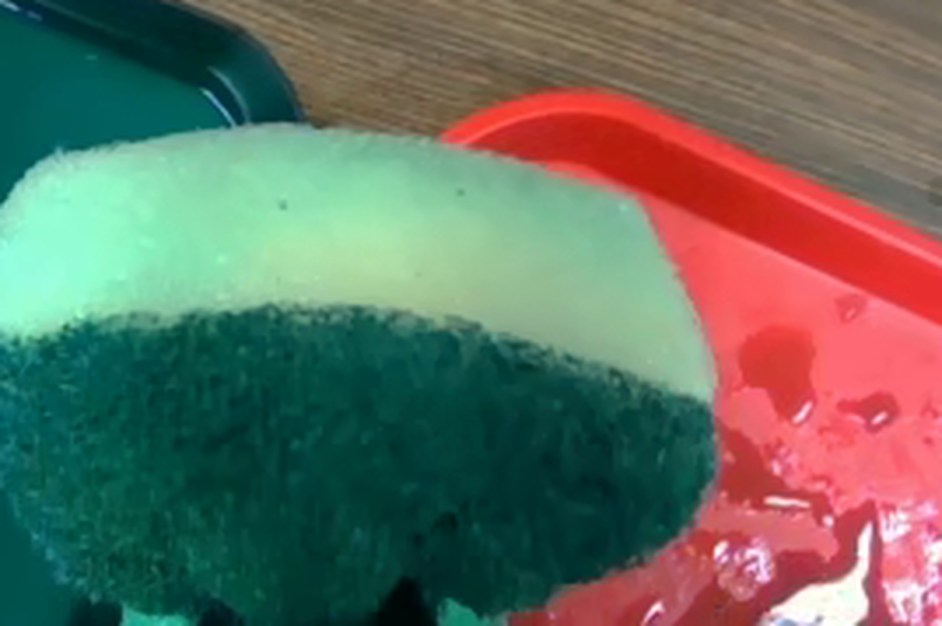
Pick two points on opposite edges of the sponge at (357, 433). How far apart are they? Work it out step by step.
Real size ≈ 4.0 cm
Endpoints: (211, 133), (438, 598)
Size in pixels = √((438 − 211)² + (598 − 133)²) = 517 px
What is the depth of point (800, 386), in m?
0.269
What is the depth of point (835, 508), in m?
0.272
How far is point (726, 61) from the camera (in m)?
0.266
